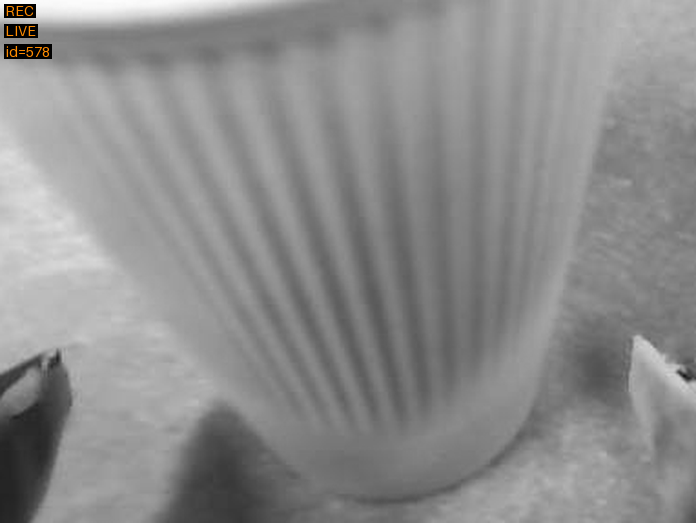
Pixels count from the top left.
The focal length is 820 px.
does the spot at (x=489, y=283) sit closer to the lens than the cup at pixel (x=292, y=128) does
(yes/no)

no

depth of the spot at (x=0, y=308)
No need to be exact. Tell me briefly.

About 19 cm.

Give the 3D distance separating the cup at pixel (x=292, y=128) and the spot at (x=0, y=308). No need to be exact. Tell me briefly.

14 cm

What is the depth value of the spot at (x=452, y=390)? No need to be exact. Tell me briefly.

11 cm.

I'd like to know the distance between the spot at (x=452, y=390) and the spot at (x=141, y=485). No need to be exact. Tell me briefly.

7 cm

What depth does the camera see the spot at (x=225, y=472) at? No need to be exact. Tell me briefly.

I'd say 15 cm.

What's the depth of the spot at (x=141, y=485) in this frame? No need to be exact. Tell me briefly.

It's about 15 cm away.

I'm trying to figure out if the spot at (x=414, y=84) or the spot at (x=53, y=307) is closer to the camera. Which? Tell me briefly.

It's the spot at (x=414, y=84).

